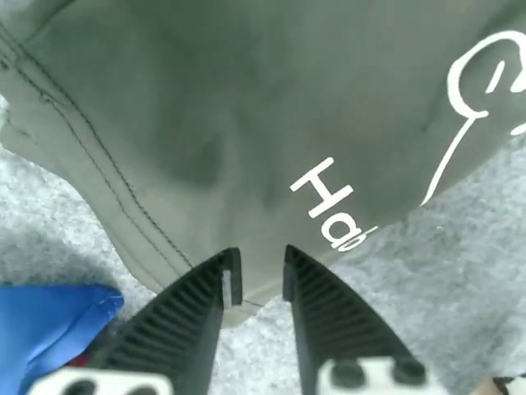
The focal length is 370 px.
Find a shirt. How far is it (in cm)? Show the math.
Position in the image: (246, 124)
Edge pixels: (35, 163), (481, 163)
Apparent span = 481 - 35 = 446 px
Physical span ≈ 19.1 cm
Distance = focal length · physical span / apparent span = 370 · 19.1 / 446 = 15.8 cm
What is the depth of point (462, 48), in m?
0.138
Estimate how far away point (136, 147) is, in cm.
14.8
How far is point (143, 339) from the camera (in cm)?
8.7
